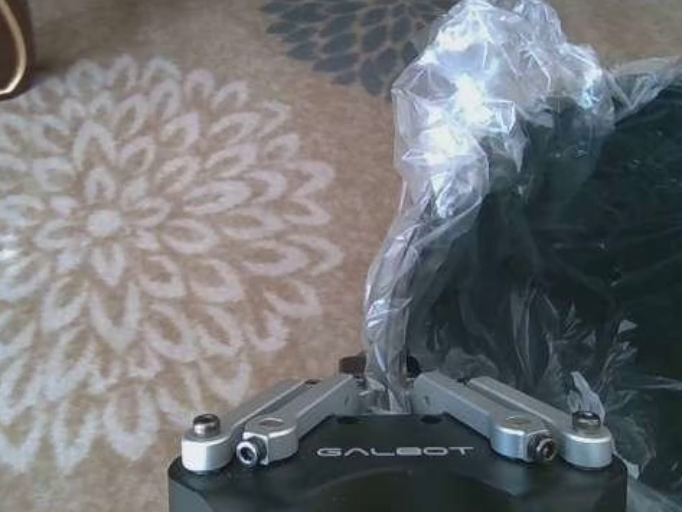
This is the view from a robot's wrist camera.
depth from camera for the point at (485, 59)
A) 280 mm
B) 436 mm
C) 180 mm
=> C
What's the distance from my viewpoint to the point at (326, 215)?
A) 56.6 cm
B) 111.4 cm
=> A
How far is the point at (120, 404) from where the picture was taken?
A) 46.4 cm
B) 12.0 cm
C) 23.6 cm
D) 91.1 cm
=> A
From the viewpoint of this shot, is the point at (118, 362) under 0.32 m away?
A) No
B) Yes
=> A
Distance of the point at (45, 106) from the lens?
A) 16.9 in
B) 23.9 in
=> B
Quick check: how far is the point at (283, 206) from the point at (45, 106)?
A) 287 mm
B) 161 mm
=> A
